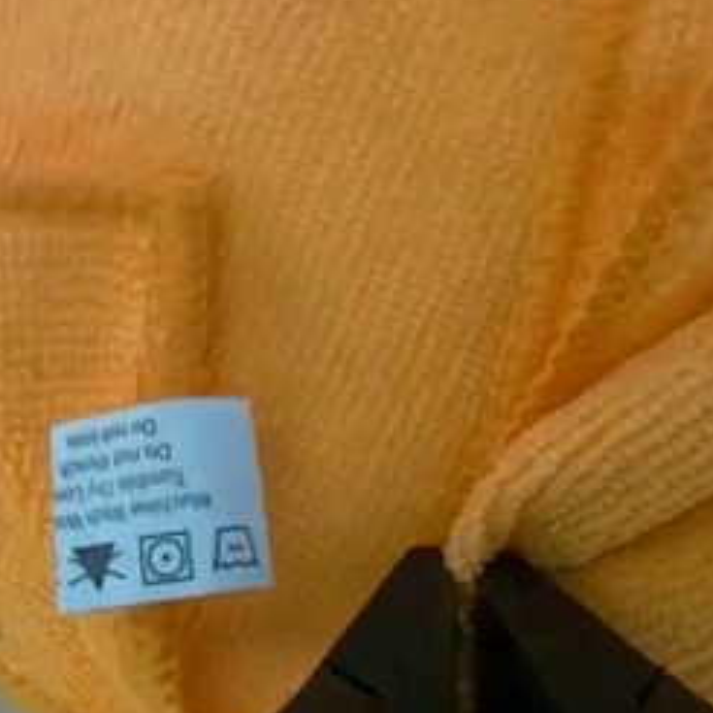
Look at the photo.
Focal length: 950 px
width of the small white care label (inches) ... 1.0
